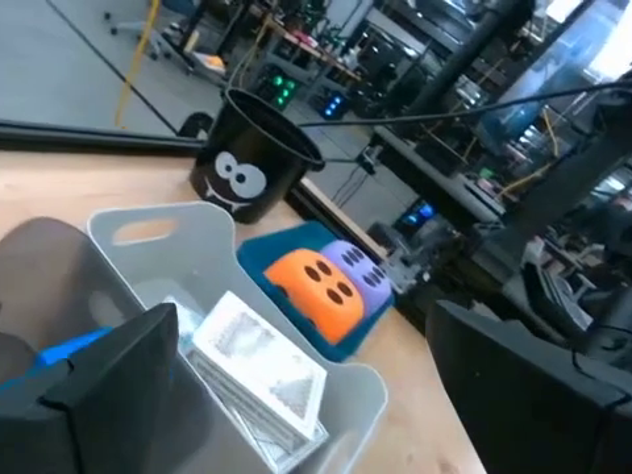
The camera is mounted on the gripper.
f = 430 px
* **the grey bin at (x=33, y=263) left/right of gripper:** Left.
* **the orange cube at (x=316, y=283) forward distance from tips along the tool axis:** 0.213 m.
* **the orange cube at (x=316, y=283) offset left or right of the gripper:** Right 0.034 m.
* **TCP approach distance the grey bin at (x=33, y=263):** 0.110 m.
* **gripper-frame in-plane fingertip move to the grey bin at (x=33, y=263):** Left 0.130 m, down 0.032 m.
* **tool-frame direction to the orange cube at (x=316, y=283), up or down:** Down.
